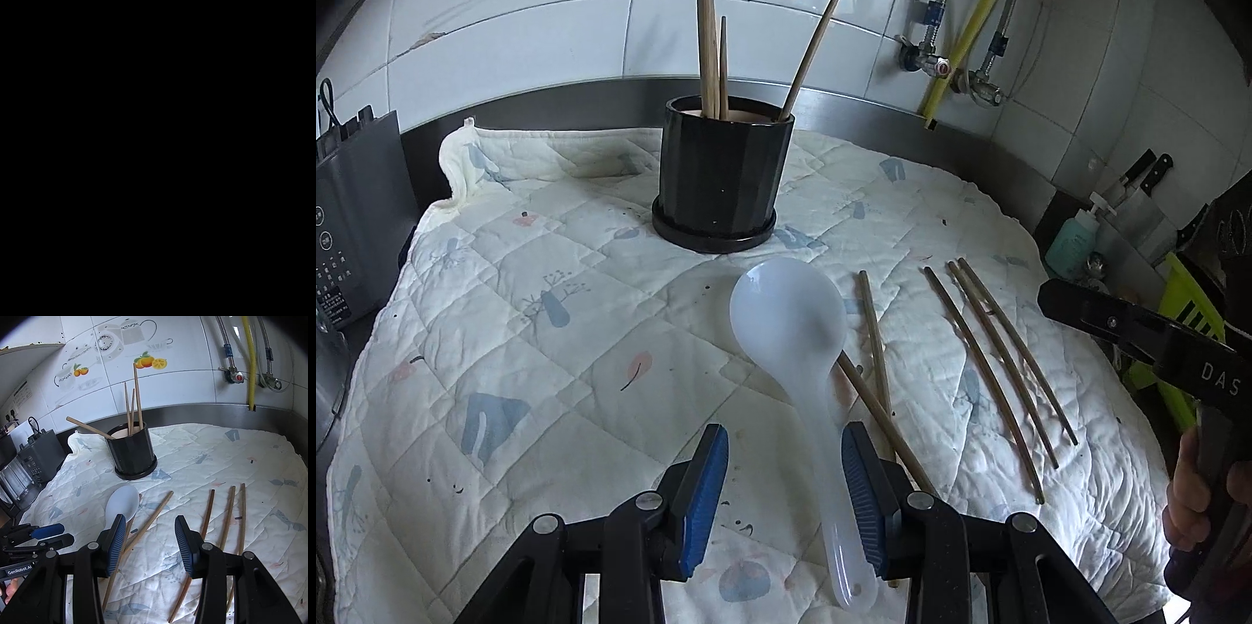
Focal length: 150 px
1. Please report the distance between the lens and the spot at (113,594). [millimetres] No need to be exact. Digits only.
145
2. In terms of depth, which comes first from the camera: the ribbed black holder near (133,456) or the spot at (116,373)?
ribbed black holder near (133,456)
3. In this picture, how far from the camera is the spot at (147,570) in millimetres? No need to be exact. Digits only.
172
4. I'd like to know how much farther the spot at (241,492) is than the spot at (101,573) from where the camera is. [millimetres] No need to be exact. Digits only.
187
